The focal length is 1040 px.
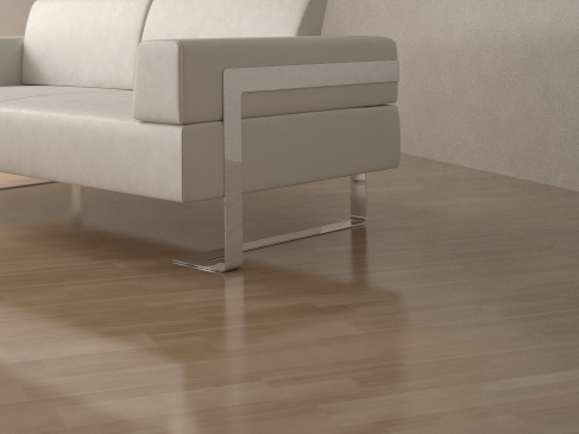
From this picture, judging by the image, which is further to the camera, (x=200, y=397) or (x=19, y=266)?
(x=19, y=266)

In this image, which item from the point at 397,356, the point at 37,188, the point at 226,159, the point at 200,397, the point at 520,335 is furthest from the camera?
the point at 37,188

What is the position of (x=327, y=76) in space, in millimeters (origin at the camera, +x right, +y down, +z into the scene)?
(108, -382, 2899)

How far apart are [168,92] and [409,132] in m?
2.65

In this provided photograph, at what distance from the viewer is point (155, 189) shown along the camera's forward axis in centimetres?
261

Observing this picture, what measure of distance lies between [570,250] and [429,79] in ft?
6.46

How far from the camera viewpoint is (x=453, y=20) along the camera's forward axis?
4.58 metres

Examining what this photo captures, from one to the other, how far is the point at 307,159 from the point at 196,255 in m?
0.39

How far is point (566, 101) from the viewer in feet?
13.0

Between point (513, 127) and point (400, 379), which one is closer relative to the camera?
point (400, 379)

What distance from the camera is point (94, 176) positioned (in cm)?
276

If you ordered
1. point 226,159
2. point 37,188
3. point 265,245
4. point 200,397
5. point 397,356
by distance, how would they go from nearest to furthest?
point 200,397, point 397,356, point 226,159, point 265,245, point 37,188

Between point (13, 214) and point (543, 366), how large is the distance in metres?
2.00

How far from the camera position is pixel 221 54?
8.49 feet

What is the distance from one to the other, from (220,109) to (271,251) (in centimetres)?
49

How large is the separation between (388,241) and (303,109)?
47 centimetres

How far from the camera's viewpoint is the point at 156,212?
3520mm

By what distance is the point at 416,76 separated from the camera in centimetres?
492

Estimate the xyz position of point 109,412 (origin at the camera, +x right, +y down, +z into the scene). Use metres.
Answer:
(-0.29, 0.30, 1.76)

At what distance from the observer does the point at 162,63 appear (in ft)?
8.29

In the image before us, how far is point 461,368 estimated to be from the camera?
200cm

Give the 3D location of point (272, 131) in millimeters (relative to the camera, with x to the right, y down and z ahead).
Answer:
(-42, -220, 2759)
